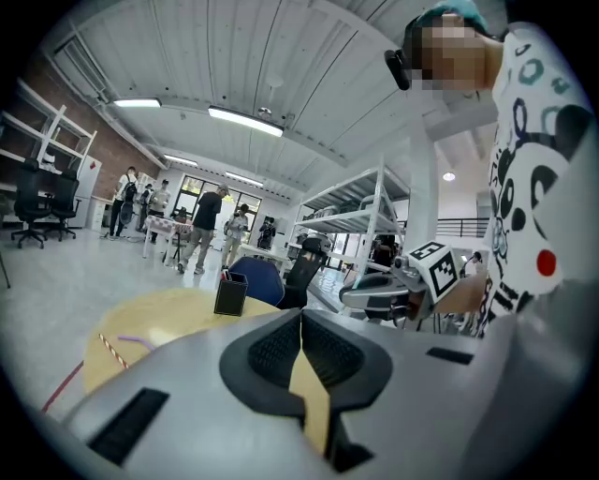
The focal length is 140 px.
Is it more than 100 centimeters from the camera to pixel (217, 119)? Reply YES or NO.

YES

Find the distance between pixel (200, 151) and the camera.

323 centimeters

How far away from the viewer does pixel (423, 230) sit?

103 centimeters

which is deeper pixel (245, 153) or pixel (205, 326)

pixel (245, 153)

